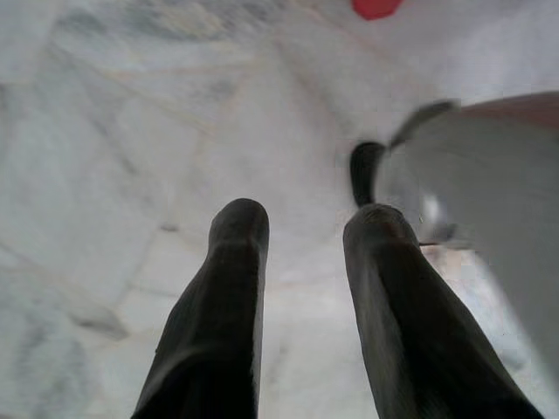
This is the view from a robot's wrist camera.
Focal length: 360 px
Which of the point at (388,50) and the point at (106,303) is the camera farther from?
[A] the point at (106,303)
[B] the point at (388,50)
[A]
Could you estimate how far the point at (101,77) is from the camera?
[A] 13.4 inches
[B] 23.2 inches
[B]
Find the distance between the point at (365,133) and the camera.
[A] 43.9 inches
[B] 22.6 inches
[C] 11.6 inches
[B]
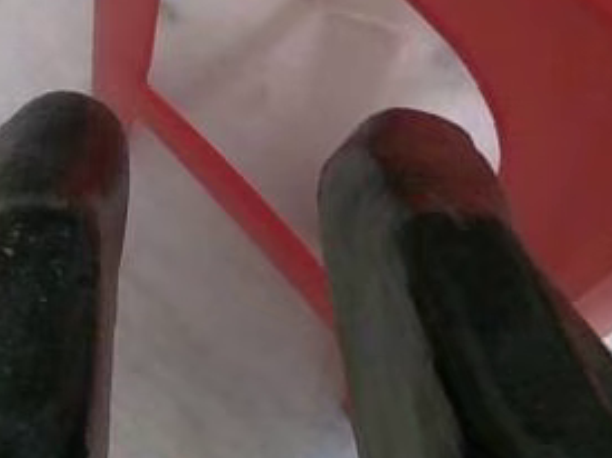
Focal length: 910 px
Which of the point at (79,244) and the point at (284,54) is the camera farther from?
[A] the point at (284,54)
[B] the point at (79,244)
[A]
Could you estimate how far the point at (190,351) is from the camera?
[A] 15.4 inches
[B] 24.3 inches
[B]
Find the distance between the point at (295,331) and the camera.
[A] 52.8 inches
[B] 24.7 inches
[B]
